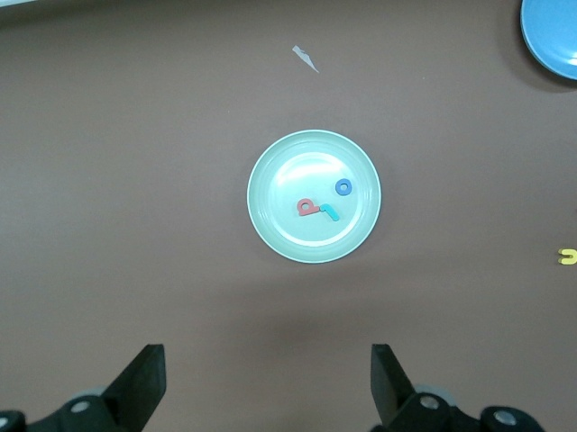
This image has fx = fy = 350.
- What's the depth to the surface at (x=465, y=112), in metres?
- Looks like 0.527 m.
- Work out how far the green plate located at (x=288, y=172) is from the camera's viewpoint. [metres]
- It's 0.536 m away.
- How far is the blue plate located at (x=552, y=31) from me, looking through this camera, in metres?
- Maybe 0.512 m.
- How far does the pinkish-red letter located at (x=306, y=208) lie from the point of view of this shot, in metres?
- Roughly 0.538 m.
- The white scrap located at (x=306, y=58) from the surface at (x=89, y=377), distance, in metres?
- About 0.624 m, straight-line.
